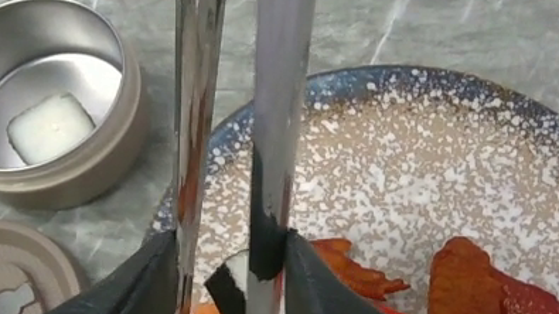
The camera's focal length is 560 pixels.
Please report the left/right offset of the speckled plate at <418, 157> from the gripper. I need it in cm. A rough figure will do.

10 to the right

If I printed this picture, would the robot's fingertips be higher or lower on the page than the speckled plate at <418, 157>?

Lower.

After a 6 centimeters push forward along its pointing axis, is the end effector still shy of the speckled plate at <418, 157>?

Yes.

